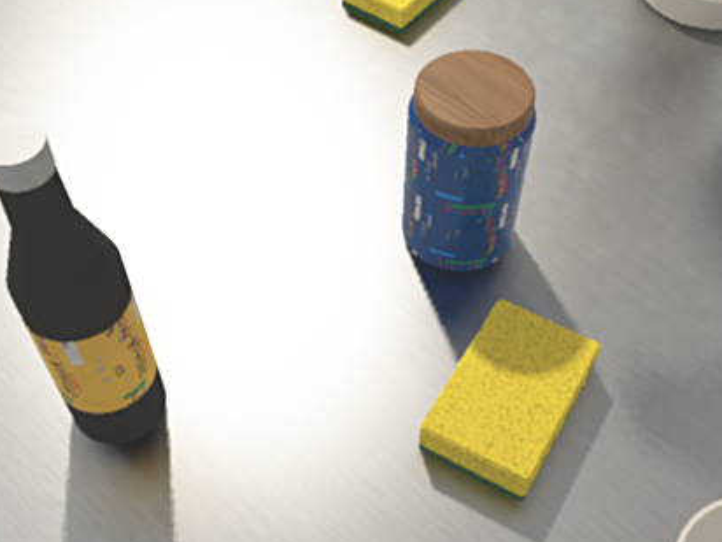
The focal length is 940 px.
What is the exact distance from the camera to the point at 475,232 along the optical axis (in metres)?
0.630

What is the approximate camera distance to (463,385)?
57.9cm

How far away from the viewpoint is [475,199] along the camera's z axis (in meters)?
0.603

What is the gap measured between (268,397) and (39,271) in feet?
0.630

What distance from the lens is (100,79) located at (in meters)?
0.791

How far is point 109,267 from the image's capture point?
0.485 meters

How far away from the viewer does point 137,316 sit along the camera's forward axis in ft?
1.728

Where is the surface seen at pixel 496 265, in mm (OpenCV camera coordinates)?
(97, -4, 673)

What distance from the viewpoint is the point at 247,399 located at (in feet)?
1.988

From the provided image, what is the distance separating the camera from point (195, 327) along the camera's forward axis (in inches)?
25.20

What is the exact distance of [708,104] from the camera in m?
0.776

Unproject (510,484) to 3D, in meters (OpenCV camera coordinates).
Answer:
(0.089, 0.127, 0.553)

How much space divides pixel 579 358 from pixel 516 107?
0.161m

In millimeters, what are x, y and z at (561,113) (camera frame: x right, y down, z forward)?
(163, -128, 769)
